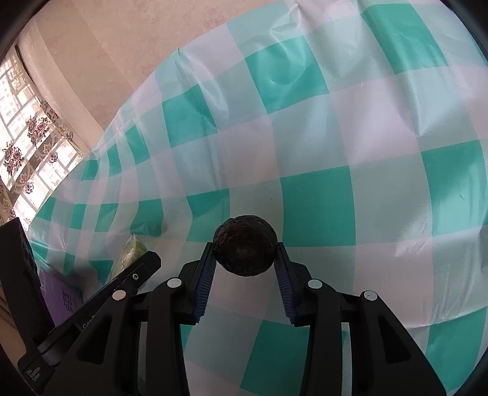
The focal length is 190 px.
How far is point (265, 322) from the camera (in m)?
0.108
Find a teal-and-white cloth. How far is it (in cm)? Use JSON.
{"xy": [331, 120], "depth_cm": 11.9}
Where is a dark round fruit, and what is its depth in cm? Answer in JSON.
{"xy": [244, 242], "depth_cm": 10.8}
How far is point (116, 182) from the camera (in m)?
0.289
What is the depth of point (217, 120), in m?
0.171
